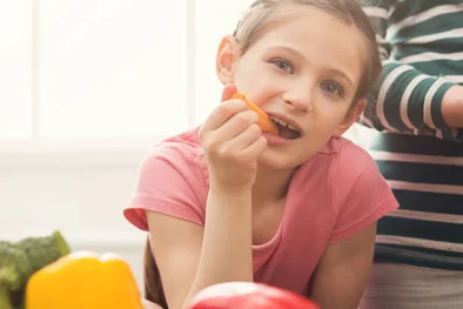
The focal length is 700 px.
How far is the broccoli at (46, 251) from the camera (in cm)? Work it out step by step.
Opposite edges: (26, 257), (64, 237)
Physical span ~ 3.2 cm
Apparent span = sqrt((64 - 26)**2 + (257 - 237)**2) = 43 px
Distance = focal length * physical span / apparent span = 700 * 3.2 / 43 = 52.1 cm
